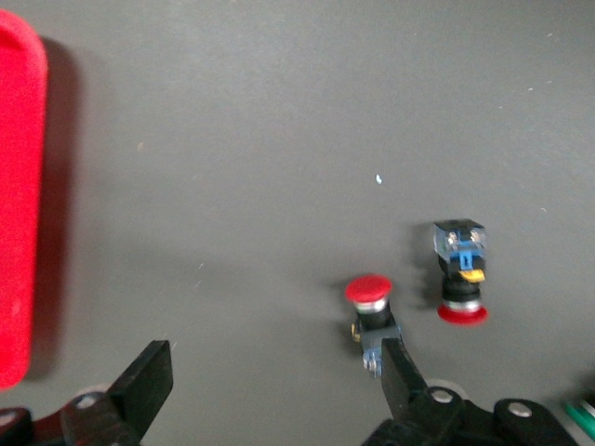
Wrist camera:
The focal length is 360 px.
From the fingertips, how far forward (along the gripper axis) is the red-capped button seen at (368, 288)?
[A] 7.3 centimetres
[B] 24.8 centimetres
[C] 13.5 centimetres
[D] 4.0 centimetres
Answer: C
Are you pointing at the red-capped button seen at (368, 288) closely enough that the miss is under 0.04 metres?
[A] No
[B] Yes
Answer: A
